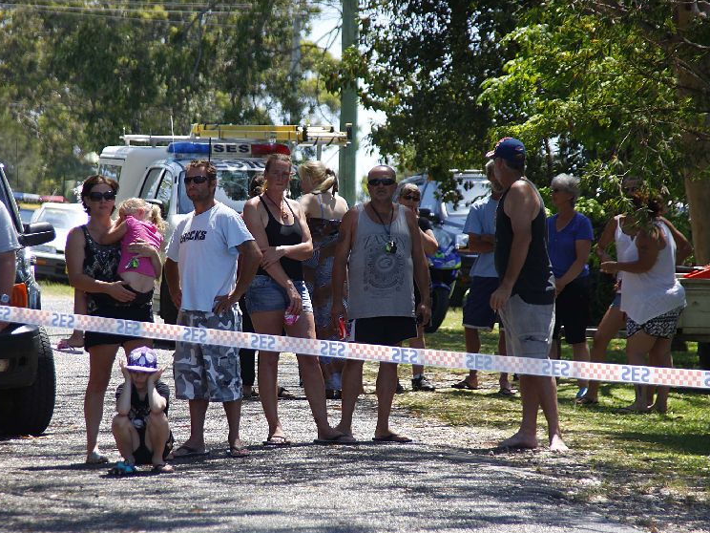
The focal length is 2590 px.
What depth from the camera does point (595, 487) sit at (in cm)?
1421

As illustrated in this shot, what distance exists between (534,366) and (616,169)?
6520 mm

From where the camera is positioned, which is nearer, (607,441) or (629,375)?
(629,375)

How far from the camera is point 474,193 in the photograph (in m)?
48.1

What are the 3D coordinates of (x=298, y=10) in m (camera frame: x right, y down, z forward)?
(-1.70, -7.63, 77.28)

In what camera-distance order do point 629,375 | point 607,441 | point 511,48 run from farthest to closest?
point 511,48, point 607,441, point 629,375

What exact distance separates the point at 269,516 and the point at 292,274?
469 cm

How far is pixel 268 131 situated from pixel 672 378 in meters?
16.8

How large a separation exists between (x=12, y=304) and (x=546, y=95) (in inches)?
585

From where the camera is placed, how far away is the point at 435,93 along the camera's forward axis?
4071 centimetres

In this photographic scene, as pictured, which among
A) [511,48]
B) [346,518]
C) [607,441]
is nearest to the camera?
[346,518]

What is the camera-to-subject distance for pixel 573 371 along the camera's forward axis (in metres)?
15.0

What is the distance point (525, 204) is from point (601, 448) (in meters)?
1.81

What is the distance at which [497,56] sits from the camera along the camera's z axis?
39285 millimetres

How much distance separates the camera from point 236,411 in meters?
15.4

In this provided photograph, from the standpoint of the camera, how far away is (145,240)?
48.5ft

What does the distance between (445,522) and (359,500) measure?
3.25 ft

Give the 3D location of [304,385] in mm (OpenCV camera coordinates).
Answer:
(-320, 759, 16514)

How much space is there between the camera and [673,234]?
2062 centimetres

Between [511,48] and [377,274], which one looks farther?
[511,48]

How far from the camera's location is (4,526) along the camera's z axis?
37.5ft

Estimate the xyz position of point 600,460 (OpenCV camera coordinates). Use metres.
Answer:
(1.50, 1.19, 15.83)
